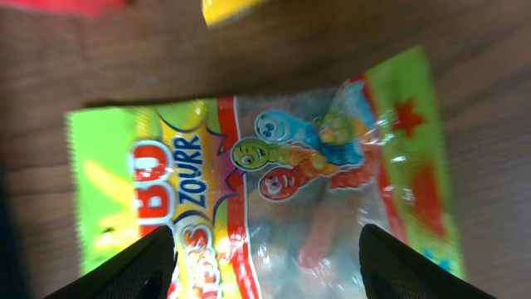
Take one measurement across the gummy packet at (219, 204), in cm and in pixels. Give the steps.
Real size ≈ 18.1 cm
Edge pixels: (78, 231), (445, 162)
Size in the image = sqrt((445 - 78)^2 + (231 - 162)^2) = 373 px
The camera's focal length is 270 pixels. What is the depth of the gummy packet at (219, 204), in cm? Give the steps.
Depth = focal length * real size / size in the image = 270 * 18.1 / 373 = 13.1 cm
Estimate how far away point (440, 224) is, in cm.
12.4
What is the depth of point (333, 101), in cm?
13.0
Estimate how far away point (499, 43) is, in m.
0.146
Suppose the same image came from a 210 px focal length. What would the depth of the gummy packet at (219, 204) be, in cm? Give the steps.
Depth = focal length * real size / size in the image = 210 * 18.1 / 373 = 10.2 cm
